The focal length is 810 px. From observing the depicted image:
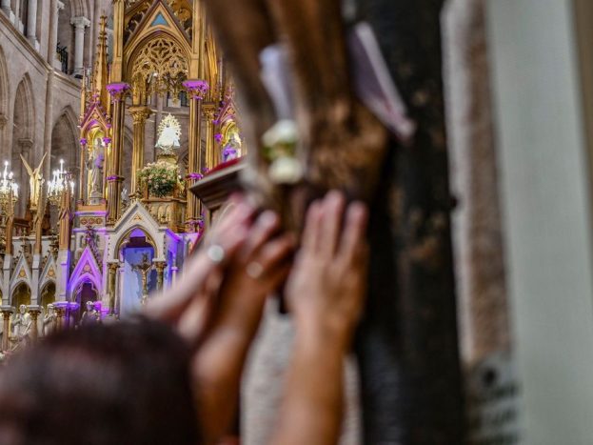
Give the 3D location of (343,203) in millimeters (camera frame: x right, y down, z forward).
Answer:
(34, -14, 584)

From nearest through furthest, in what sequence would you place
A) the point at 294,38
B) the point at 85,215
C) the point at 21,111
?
1. the point at 294,38
2. the point at 85,215
3. the point at 21,111

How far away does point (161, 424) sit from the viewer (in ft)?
1.54

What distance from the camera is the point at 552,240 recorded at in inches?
24.3

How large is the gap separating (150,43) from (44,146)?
238 inches

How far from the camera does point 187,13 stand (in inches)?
326

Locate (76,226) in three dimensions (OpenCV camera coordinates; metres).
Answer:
(-2.03, 0.04, 7.53)

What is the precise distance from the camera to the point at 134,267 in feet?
23.4

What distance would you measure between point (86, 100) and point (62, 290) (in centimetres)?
196

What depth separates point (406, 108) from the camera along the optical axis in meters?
0.59

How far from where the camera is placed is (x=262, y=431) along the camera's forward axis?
2.43 ft

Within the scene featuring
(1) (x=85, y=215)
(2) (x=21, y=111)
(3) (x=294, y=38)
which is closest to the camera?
(3) (x=294, y=38)

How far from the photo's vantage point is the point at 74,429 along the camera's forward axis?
454 millimetres

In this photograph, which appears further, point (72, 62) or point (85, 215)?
point (72, 62)

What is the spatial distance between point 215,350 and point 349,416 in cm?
13

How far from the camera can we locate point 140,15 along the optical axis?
802cm

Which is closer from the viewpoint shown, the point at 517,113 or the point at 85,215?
the point at 517,113

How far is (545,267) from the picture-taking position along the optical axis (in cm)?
62

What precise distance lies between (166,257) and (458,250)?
6.28 m

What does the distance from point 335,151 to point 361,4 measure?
12cm

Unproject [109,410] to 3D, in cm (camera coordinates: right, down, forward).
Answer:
(-11, 11, 46)

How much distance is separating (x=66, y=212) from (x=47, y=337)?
722 centimetres
